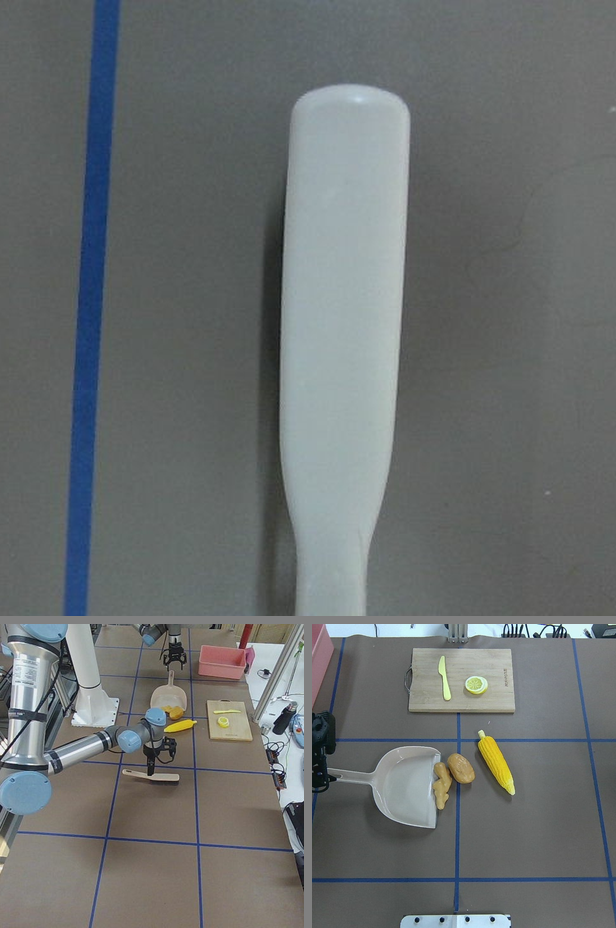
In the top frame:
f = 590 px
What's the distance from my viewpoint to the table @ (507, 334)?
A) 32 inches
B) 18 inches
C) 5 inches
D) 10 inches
D)

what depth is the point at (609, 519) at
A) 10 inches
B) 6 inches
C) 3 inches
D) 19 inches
A)

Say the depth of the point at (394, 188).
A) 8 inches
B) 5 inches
A)

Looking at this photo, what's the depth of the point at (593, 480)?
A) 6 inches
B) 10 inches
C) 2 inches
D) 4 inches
B)

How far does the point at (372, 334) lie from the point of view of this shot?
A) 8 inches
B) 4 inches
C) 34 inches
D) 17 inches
A)

